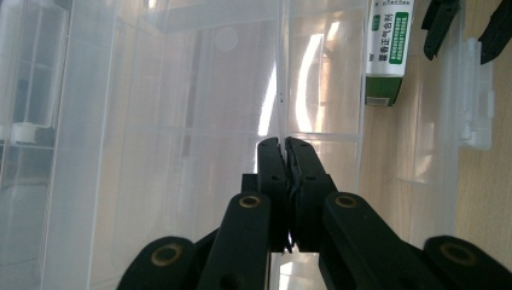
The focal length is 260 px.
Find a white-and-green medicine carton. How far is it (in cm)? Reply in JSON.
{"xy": [388, 80], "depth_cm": 18.6}
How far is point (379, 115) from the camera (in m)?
0.27
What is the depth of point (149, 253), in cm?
5.7
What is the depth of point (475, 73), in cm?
16.6
